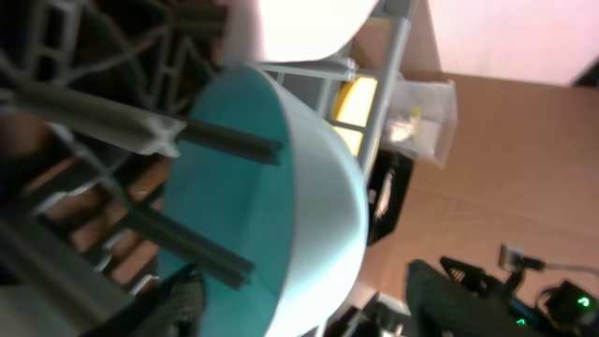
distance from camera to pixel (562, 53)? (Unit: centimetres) Around 72.1 cm.
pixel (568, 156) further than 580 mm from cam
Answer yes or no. Yes.
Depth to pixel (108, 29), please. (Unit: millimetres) 127 mm, roughly.
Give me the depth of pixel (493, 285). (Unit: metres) Somewhere near 0.481 m.
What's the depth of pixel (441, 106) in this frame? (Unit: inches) Looks like 22.6 in.
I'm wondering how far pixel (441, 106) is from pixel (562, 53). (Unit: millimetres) Straight line: 420 mm.
